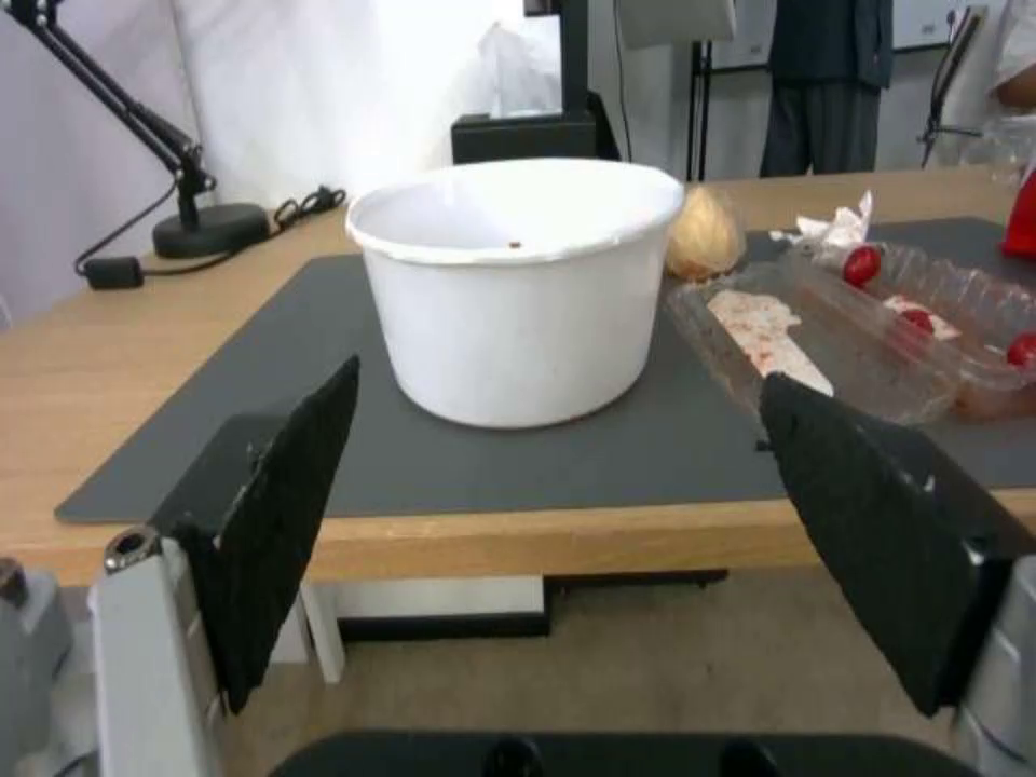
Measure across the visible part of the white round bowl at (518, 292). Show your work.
Actual span: about 17.7 cm
Edges: (372, 292), (657, 292)
Span in pixels = 657 - 372 = 285 px
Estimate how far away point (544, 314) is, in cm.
28.5
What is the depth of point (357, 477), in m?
0.297
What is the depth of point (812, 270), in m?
0.426
